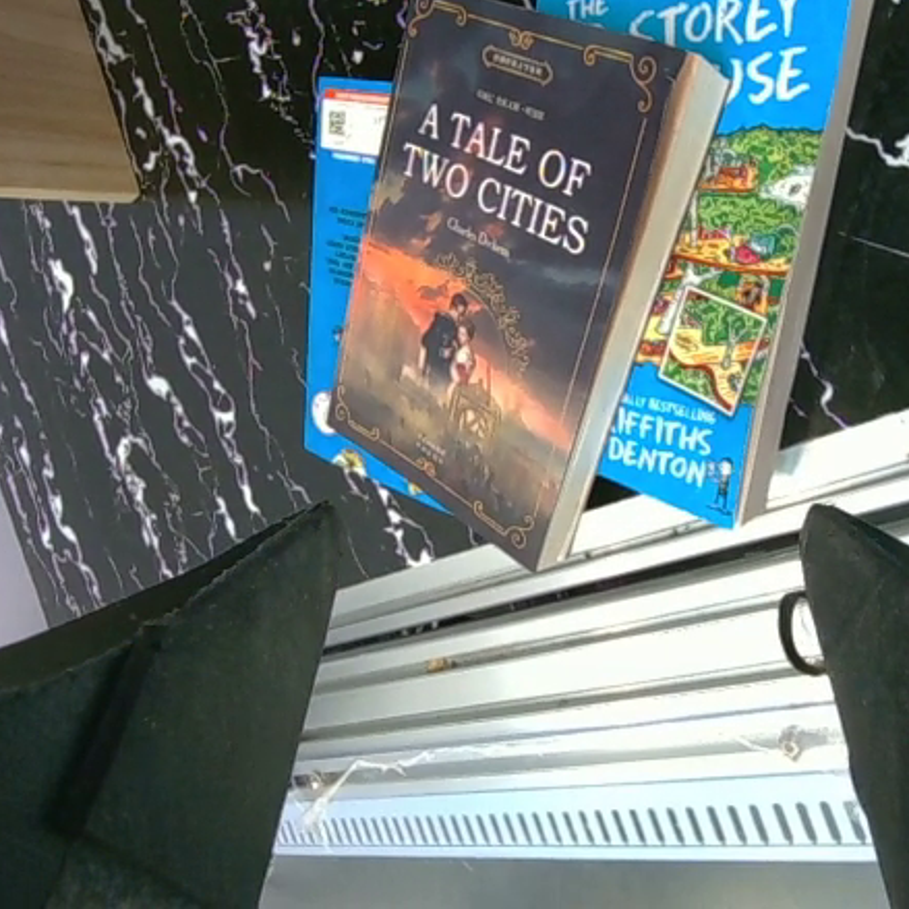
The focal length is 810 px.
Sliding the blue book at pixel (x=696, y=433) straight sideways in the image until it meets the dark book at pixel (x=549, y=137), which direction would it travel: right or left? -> Left.
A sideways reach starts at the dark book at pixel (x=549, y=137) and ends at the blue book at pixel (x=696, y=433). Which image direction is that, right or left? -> Right.
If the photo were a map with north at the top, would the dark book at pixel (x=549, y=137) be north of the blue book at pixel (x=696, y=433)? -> Yes.
